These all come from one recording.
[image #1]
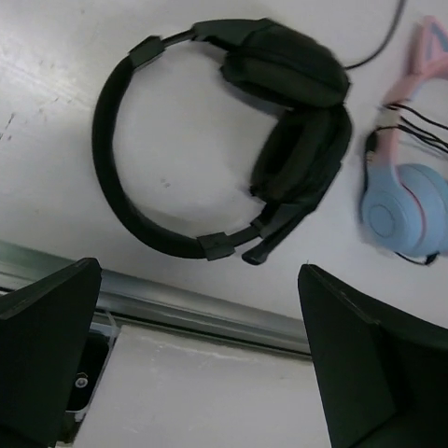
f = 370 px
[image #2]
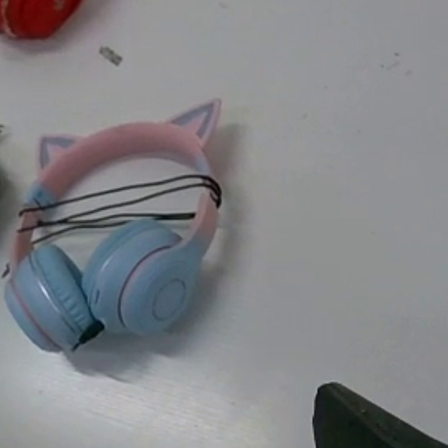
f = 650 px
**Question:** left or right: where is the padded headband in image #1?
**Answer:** right

